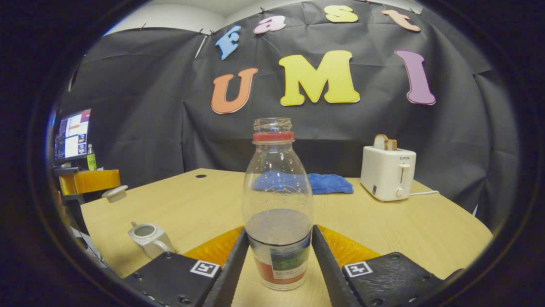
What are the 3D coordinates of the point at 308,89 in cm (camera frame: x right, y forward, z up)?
(16.1, 65.6, 33.3)

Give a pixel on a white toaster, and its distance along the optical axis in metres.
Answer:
(387, 173), 0.347 metres

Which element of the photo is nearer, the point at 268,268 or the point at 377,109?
the point at 268,268

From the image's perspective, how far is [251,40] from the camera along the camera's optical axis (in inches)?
33.21

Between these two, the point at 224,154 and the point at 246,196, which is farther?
the point at 224,154

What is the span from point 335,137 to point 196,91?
1060 mm

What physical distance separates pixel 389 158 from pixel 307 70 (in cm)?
58.3

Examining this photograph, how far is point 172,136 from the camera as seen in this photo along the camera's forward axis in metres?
1.043

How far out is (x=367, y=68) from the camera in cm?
50.9

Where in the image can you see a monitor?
[72,133]

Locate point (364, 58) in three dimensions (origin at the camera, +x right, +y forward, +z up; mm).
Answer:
(413, 510, 504)

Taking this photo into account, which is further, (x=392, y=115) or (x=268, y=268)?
(x=392, y=115)

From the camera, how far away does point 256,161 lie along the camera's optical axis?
4.47 inches

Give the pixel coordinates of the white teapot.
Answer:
[151,239]

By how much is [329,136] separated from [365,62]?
44.4 cm

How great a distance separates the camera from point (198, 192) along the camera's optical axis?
1.649ft

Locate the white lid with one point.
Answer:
[114,193]

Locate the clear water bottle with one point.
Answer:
(277, 209)

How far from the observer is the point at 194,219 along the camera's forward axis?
31.4cm

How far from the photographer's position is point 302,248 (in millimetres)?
109

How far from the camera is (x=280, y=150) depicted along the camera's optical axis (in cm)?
11.1

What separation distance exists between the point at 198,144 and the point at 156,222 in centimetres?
81.9

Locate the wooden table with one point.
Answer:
[409, 229]
